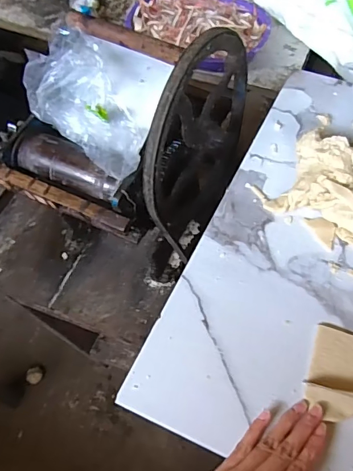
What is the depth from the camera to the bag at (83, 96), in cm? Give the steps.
Edge pixels: (28, 54), (142, 146)
Actual size across the view ≈ 18.1 cm
Size in pixels = √((142 − 28)² + (146 − 54)²) = 146 px
Focal length ≈ 430 px
Distance from the camera = focal length × actual size / size in pixels = 430 × 18.1 / 146 = 53.3 cm
